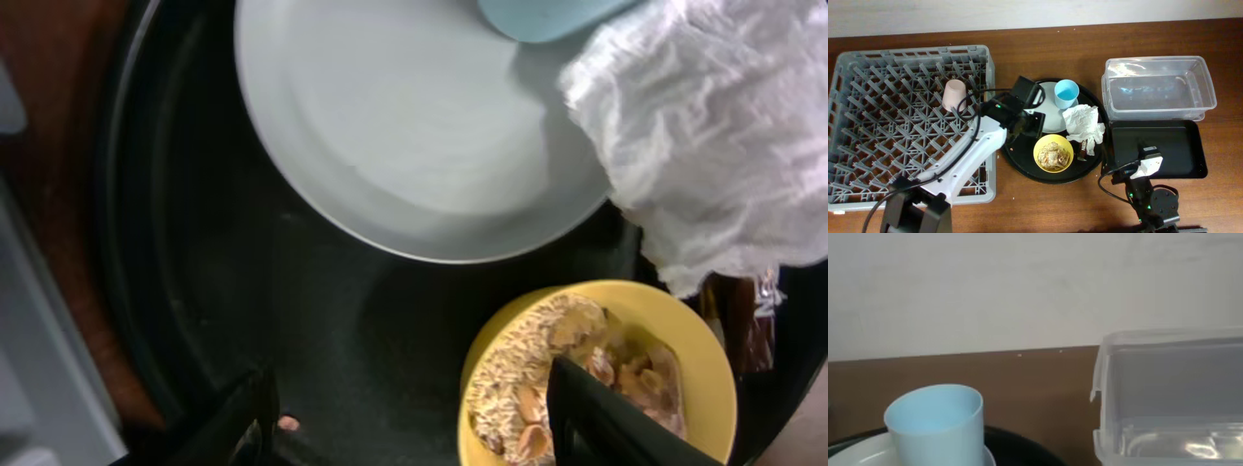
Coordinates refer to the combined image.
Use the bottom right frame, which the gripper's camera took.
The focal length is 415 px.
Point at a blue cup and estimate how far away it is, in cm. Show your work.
Position in the image: (939, 435)
Opposite edges: (899, 455), (982, 422)
Size in pixels = sqrt((982 - 899)**2 + (455 - 422)**2) = 89 px
Actual size ~ 6.6 cm
Depth = focal length * actual size / size in pixels = 415 * 6.6 / 89 = 30.8 cm
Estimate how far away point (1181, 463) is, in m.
0.210
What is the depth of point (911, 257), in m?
0.598
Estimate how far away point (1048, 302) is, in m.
0.596
